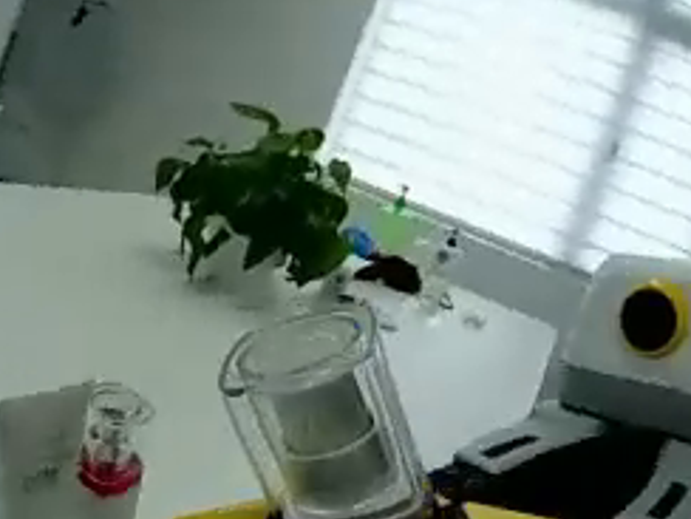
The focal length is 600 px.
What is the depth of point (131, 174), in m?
2.989
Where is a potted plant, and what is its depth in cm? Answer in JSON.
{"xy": [264, 197], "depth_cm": 102.2}
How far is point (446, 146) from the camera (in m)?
2.591
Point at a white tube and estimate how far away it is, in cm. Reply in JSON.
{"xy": [38, 509], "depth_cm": 24.3}
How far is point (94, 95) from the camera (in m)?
3.066
